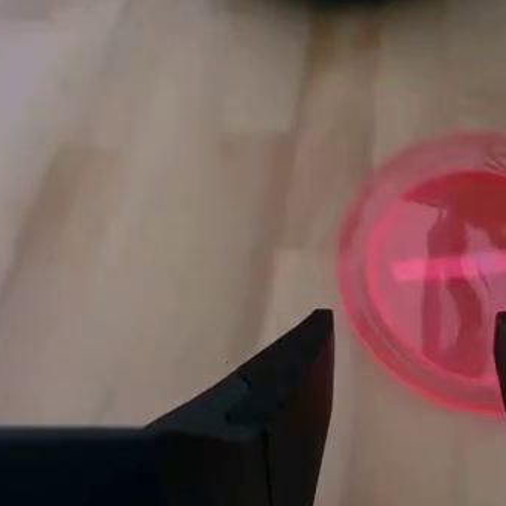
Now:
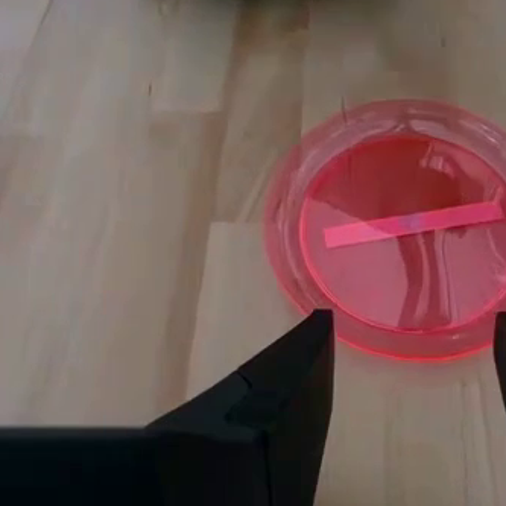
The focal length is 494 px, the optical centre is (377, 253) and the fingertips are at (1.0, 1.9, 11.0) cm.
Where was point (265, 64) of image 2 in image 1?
[336, 86]
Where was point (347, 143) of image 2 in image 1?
[420, 175]
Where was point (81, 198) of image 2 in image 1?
[148, 212]
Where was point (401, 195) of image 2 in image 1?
[474, 233]
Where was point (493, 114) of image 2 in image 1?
out of view
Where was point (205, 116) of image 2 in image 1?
[275, 136]
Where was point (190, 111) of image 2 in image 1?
[260, 130]
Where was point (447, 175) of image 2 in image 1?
out of view
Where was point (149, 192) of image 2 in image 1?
[216, 211]
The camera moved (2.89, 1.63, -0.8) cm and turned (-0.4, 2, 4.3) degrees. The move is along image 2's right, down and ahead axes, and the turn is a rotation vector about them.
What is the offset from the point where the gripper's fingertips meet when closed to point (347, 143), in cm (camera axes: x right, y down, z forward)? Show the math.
In image 1: (420, 175)
Lens distortion: small
With the camera's turn undone = (420, 175) rotated by (0.4, -2, -4.3) degrees = (397, 169)
Disparity in x = 397 - 347 = 50 px
Pixels from centre = 397 - 377 = 20 px
Depth = (focal length · move right - pixels from centre · move ahead) / disparity = (494 · 2.89 - 20 · (-0.8)) / 50 = (1427.66 - (-16)) / 50 = 1443.66 / 50 = 28.9 cm
Right of the camera = (x - centre x) · depth / focal length = (347 - 377) · 28.9 / 494 = -1.8 cm
Down from the camera = (y - centre y) · depth / focal length = (143 - 253) · 28.9 / 494 = -6.4 cm
From the fingertips = (right, down, depth) - fingertips = (-1.8, -6.4, 28.9) - (1.0, 1.9, 11.0) = (-2.8, -8.3, 17.9) cm
Between the fingers? no
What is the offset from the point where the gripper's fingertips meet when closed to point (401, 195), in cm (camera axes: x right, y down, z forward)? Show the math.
In image 1: (474, 233)
Lens distortion: small
With the camera's turn undone = (474, 233) rotated by (0.4, -2, -4.3) degrees = (454, 223)
Disparity in x = 454 - 401 = 53 px
Pixels from centre = 454 - 377 = 77 px
Depth = (focal length · move right - pixels from centre · move ahead) / disparity = (494 · 2.89 - 77 · (-0.8)) / 53 = (1427.66 - (-61.6)) / 53 = 1489.26 / 53 = 28.1 cm
Right of the camera = (x - centre x) · depth / focal length = (401 - 377) · 28.1 / 494 = 1.4 cm
Down from the camera = (y - centre y) · depth / focal length = (195 - 253) · 28.1 / 494 = -3.3 cm
From the fingertips = (right, down, depth) - fingertips = (1.4, -3.3, 28.1) - (1.0, 1.9, 11.0) = (0.4, -5.2, 17.1) cm
Between the fingers? no
